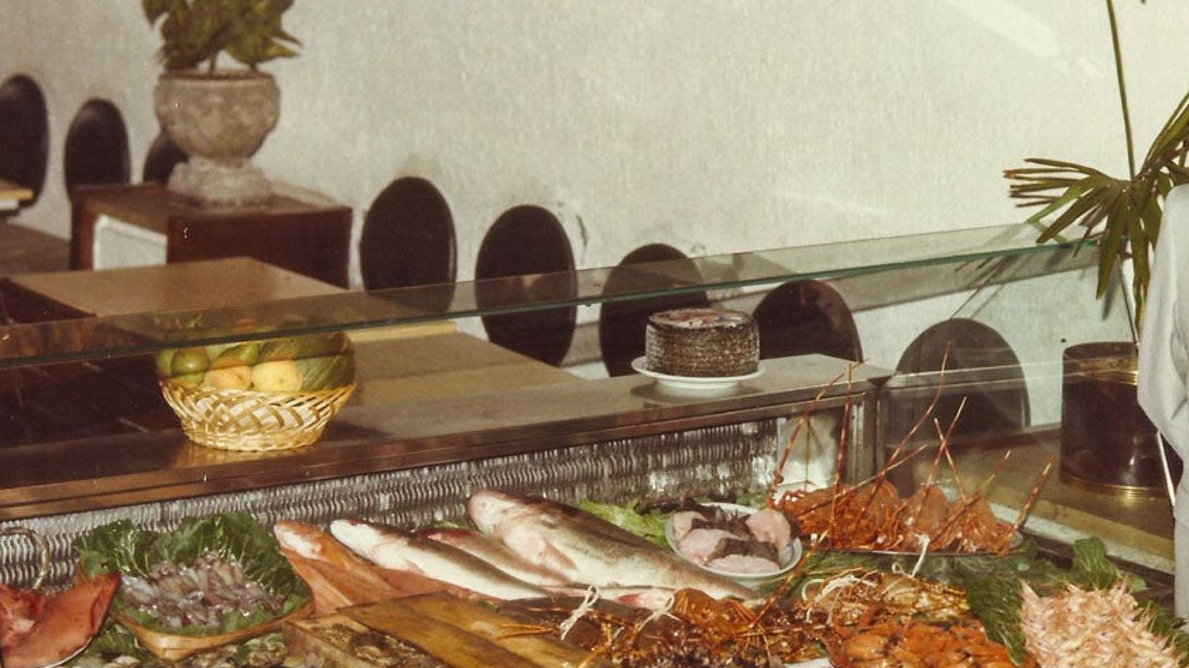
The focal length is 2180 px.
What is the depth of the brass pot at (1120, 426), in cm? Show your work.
Edges: (1117, 341), (1117, 490)
Physical size ≈ 24.0 cm
Apparent size = 490 - 341 = 149 px
Distance = focal length · physical size / apparent size = 2180 · 24.0 / 149 = 351.1 cm
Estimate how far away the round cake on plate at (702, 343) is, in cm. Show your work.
Edges: (645, 343), (759, 343)
Physical size ≈ 16.4 cm
Apparent size = 759 - 645 = 114 px
Distance = focal length · physical size / apparent size = 2180 · 16.4 / 114 = 313.6 cm
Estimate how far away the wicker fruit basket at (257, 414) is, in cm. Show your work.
Edges: (160, 387), (355, 390)
Physical size ≈ 24.4 cm
Apparent size = √((355 - 160)² + (390 - 387)²) = 195 px
Distance = focal length · physical size / apparent size = 2180 · 24.4 / 195 = 272.8 cm
